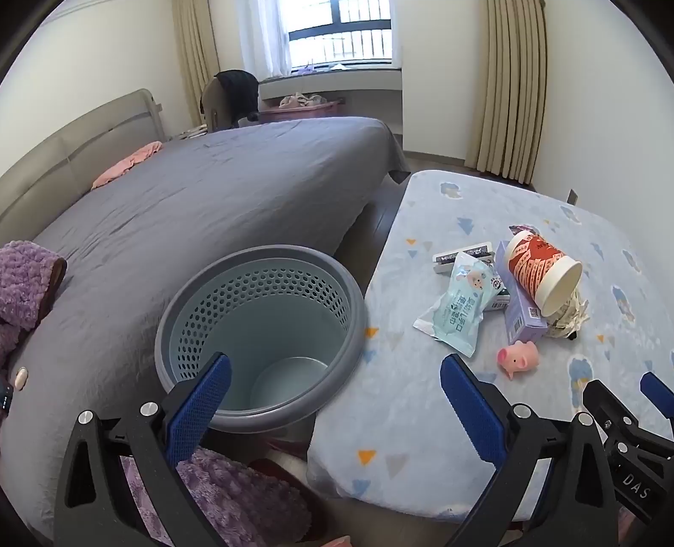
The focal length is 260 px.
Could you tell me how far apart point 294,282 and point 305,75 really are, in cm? 236.2 centimetres
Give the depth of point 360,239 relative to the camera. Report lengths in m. 1.201 metres
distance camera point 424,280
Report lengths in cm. 32.8 centimetres
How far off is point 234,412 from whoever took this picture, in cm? 19.7 centimetres
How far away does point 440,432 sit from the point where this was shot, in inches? 7.4 inches
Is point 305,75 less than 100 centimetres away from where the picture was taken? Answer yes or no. no
